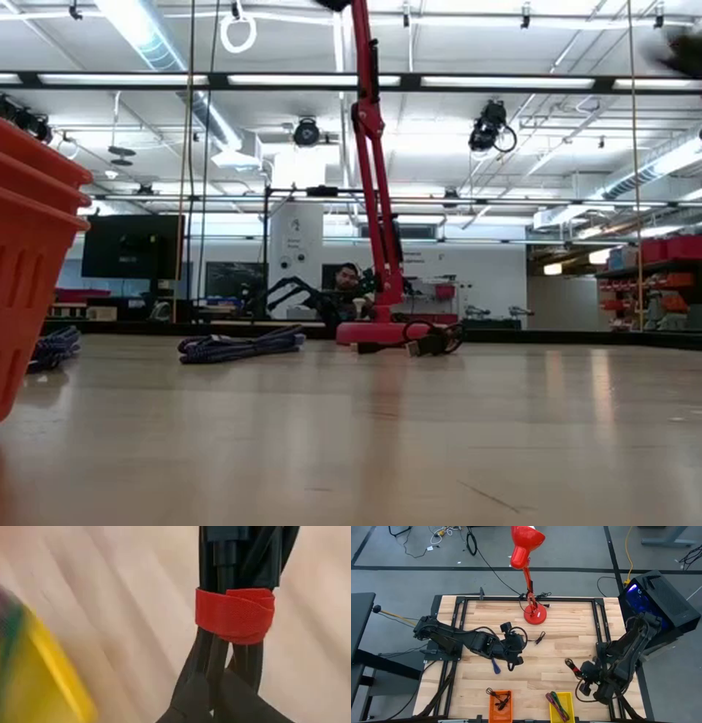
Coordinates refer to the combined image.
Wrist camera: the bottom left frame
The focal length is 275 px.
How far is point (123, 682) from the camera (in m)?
0.259
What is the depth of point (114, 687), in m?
0.259
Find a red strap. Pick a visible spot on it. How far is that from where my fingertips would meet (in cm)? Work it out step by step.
Where the fingertips would meet: at (209, 683), depth ≈ 10.9 cm
Red strap: at (234, 616), depth ≈ 10.0 cm
Forward = object depth − fingertip depth = 10.0 − 10.9 = -0.9 cm
Right of the fingertips ≈ 0.8 cm
Down from the fingertips ≈ -2.6 cm
Distance = √(forward² + right² + down²) = √((-0.9)² + 0.8² + (-2.6)²) = 2.9 cm
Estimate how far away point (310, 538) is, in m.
0.271
